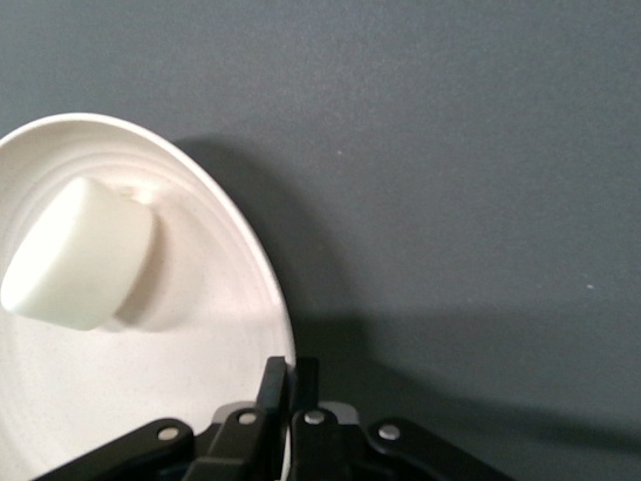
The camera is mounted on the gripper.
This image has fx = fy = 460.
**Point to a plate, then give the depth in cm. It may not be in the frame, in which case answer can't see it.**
column 40, row 417, 21.0 cm

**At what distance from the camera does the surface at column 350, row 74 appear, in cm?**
The distance between the lens and the surface at column 350, row 74 is 16.0 cm.

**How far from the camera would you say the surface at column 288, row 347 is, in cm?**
In this image, the depth of the surface at column 288, row 347 is roughly 15.6 cm.

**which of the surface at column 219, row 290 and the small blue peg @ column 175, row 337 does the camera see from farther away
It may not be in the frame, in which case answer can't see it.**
can't see it

